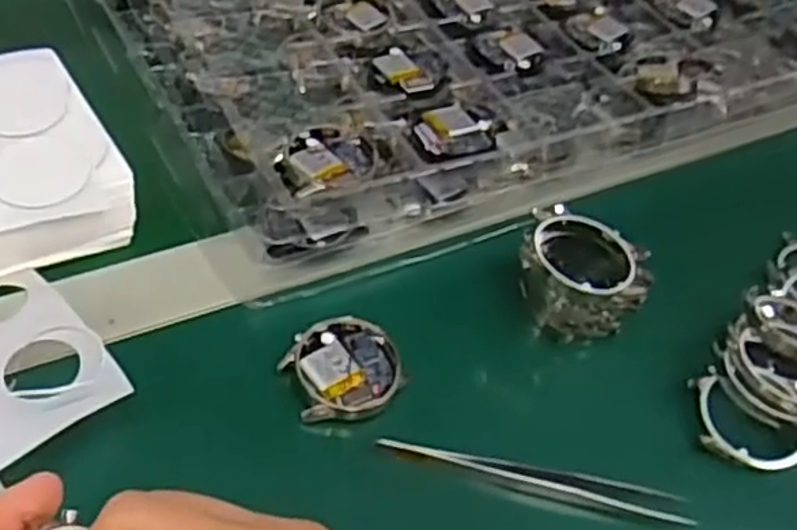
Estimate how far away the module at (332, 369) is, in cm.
37.4
